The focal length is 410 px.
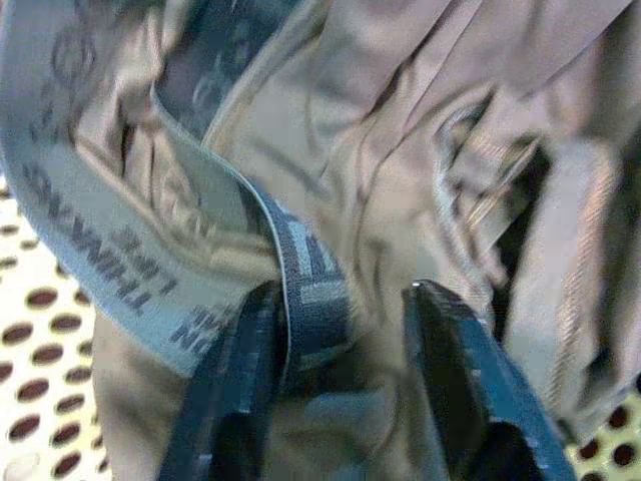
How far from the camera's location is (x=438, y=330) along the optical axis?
0.088 meters

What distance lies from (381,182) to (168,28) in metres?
0.079

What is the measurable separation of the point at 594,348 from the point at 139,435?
128mm

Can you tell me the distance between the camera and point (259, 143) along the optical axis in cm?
12.9

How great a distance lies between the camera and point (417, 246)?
0.385 ft

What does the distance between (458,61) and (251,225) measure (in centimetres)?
7.9

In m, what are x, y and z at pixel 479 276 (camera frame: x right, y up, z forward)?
(0.045, -0.010, 0.118)

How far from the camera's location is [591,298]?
11.7 cm

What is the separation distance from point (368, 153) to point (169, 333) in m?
0.076

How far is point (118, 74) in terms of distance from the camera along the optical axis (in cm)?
12.6

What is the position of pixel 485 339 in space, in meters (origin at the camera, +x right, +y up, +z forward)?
(0.031, -0.019, 0.079)

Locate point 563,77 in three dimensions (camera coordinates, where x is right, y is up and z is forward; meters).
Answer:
(0.077, 0.052, 0.131)

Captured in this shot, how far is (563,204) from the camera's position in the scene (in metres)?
0.118

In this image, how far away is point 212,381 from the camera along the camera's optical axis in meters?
0.072

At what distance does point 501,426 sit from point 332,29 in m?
0.104

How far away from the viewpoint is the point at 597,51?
0.129 meters

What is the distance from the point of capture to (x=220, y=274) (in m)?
0.121
